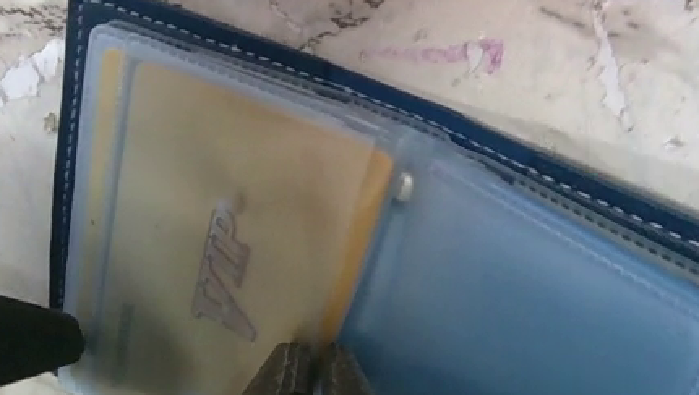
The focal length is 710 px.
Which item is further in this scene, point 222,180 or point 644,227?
point 222,180

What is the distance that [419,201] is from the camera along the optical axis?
0.434 ft

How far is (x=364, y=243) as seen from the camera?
0.138m

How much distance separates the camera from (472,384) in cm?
13.4

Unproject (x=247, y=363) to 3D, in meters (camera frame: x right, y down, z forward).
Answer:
(-0.023, 0.038, 0.156)

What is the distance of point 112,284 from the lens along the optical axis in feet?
0.539

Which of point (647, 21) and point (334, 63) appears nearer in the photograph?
point (647, 21)

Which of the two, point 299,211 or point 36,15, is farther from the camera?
point 36,15

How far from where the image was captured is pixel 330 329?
14.5cm

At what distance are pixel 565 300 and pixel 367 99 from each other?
52mm

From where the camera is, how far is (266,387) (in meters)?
0.109

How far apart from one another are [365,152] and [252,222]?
30 millimetres

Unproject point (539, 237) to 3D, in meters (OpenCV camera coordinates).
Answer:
(0.033, 0.007, 0.124)

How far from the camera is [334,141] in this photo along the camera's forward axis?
0.135 meters

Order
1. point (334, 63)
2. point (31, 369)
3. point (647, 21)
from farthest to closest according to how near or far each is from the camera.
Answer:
point (31, 369) → point (334, 63) → point (647, 21)

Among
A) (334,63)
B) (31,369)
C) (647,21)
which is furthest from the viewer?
(31,369)

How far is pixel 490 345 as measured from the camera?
0.131m

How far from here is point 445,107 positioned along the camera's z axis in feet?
0.429

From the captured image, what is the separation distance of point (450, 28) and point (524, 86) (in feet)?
0.055

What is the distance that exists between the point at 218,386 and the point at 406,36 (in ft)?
0.291

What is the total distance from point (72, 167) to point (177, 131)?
3.4cm

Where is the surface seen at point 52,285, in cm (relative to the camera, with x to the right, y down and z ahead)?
(-7.6, 2.3, 17.9)
